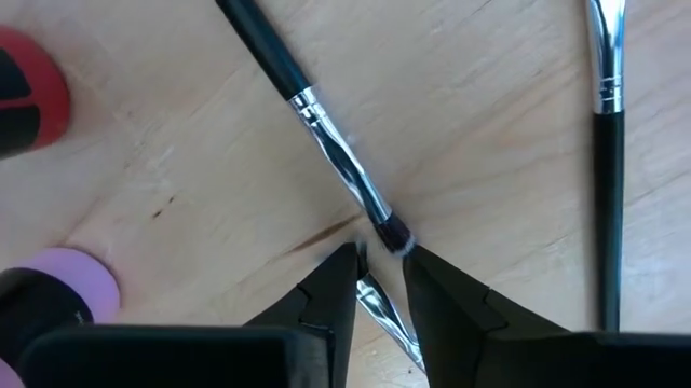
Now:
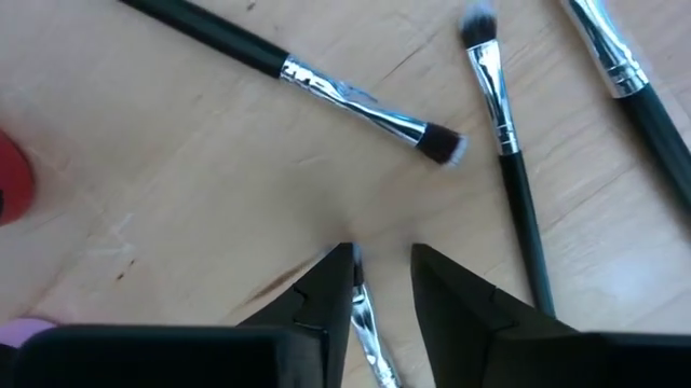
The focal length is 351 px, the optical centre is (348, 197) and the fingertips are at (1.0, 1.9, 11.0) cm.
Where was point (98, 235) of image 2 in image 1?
[137, 167]
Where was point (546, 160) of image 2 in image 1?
[648, 123]
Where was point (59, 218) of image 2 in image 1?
[97, 145]
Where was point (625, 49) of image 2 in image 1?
out of view
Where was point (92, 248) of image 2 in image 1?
[129, 180]
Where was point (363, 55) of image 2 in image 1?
out of view
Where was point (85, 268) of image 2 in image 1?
[122, 201]
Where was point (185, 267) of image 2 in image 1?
[226, 212]
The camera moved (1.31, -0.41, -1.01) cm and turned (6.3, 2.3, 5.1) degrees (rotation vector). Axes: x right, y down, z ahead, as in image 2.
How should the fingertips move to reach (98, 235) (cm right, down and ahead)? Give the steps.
Match in image 1: (137, 167)
Lens distortion: small, but the point shifts too little to triangulate reliably
Estimated depth ≈ 11.3 cm
Right of the camera ≈ -8.2 cm
Down from the camera ≈ 1.2 cm
Offset = (right, down, depth) − fingertips = (-8.2, 1.2, 11.3) − (1.0, 1.9, 11.0) = (-9.2, -0.7, 0.3) cm
Is that point where the fingertips would close? no
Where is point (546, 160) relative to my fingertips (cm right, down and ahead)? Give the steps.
Match in image 1: (648, 123)
Lens distortion: small
Corrected for the turn = (648, 123) rotated by (-6.3, -2.3, -5.1) degrees = (613, 140)
Disparity in x = 613 − 546 = 67 px
Pixels from centre = 613 − 348 = 265 px
Depth = (focal length × move right − pixels from centre × move ahead) ÷ disparity = (351 × 1.31 − 265 × (-1.01)) ÷ 67 = (459.81 − (-267.65)) ÷ 67 = 727.46 ÷ 67 = 10.9 cm
Right of the camera = (x − centre x) × depth ÷ focal length = (546 − 348) × 10.9 ÷ 351 = 6.1 cm
Down from the camera = (y − centre y) × depth ÷ focal length = (160 − 197) × 10.9 ÷ 351 = -1.1 cm
Offset = (right, down, depth) − fingertips = (6.1, -1.1, 10.9) − (1.0, 1.9, 11.0) = (5.1, -3.0, -0.1) cm
Is that point where the fingertips would close? no
